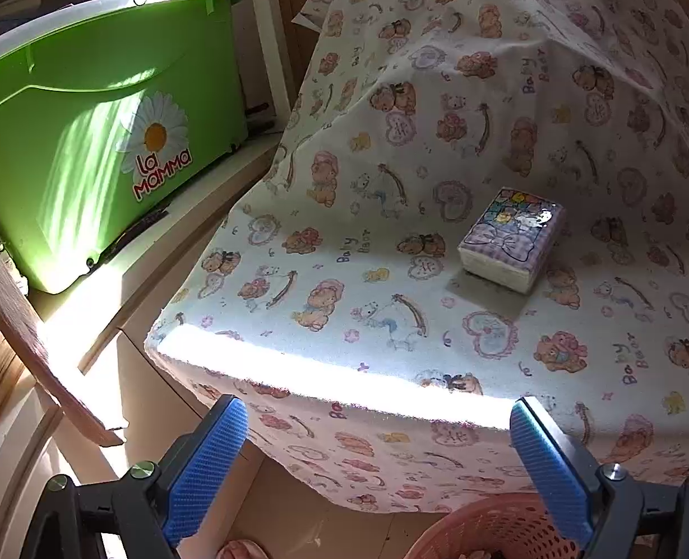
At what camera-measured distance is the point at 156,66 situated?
0.302 metres

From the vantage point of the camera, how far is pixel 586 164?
0.221 metres

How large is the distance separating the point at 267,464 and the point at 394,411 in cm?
51.1

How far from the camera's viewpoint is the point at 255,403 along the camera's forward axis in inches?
8.19

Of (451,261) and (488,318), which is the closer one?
(488,318)

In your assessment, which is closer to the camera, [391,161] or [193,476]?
[193,476]

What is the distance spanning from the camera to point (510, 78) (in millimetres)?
210

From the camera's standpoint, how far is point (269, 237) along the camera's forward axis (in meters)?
0.302

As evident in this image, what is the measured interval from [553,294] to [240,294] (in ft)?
0.741

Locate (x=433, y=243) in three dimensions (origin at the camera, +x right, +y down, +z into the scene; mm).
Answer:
(69, -28, 261)

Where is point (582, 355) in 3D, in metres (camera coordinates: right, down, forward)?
(0.135, 0.042, 0.159)

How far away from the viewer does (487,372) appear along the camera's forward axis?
167mm

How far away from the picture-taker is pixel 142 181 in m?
0.344

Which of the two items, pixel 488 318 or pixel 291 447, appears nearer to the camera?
pixel 488 318

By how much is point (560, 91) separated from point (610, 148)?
0.211 feet

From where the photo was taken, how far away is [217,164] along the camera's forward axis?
475 millimetres

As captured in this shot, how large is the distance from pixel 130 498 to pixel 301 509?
547 mm

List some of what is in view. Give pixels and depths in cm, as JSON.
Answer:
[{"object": "patterned tissue pack", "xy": [513, 237], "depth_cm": 20.0}, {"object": "pink perforated plastic basket", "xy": [434, 534], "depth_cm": 25.8}]
